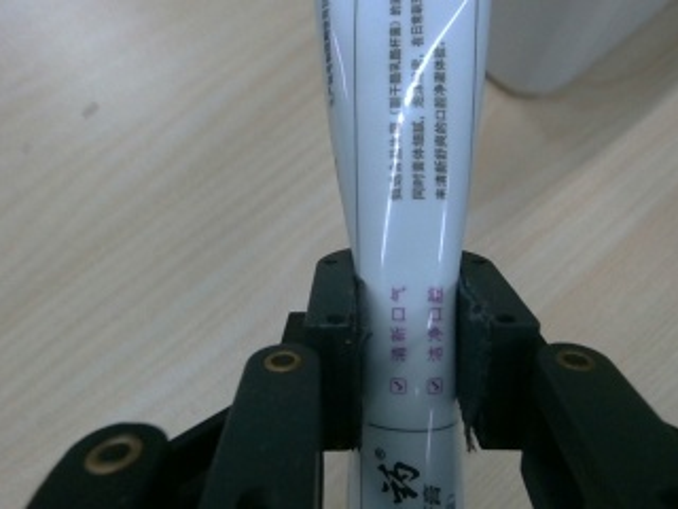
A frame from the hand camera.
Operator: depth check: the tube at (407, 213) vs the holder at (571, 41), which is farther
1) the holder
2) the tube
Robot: 1
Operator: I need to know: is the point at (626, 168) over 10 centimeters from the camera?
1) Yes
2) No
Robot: 1
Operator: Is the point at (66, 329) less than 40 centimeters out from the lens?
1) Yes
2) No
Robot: 1
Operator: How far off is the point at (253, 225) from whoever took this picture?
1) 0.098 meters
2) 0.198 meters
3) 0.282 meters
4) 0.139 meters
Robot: 2
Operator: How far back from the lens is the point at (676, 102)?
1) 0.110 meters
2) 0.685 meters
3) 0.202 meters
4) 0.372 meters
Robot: 3
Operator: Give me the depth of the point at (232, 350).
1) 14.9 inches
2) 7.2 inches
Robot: 2
